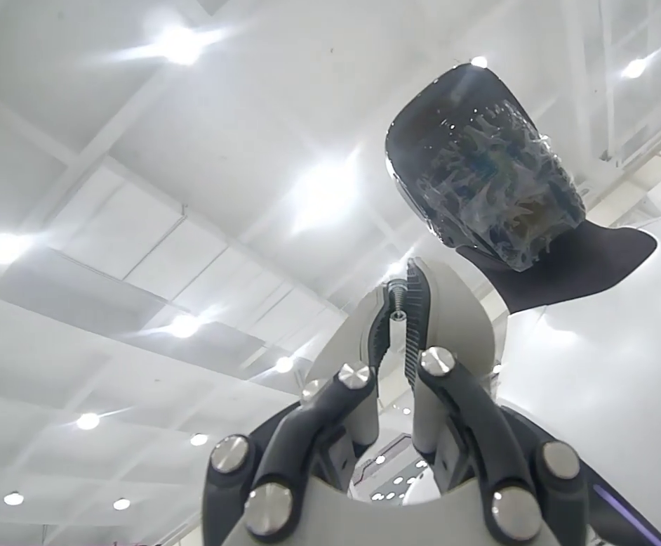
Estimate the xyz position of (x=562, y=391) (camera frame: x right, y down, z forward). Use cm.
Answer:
(17.4, 8.8, 22.3)

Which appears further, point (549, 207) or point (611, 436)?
point (549, 207)

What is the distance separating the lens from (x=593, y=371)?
0.21m

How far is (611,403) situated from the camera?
0.629 feet

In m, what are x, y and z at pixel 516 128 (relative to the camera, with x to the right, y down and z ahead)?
(0.186, -0.146, 0.309)

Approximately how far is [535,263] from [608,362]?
0.445 feet

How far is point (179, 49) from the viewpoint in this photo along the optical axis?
2509 mm

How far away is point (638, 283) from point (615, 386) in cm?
8.1

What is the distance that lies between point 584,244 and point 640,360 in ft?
0.45

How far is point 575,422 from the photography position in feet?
0.68

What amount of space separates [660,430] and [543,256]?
18.5cm

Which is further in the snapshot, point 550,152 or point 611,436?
point 550,152

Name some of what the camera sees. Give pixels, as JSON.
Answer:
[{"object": "spring", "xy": [397, 303]}]

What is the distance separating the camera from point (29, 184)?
300.5 cm

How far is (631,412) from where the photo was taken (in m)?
0.18

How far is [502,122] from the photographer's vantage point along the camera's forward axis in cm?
31.3

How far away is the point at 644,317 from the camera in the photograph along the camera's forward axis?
0.640ft

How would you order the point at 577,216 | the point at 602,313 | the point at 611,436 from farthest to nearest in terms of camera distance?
the point at 577,216 > the point at 602,313 > the point at 611,436
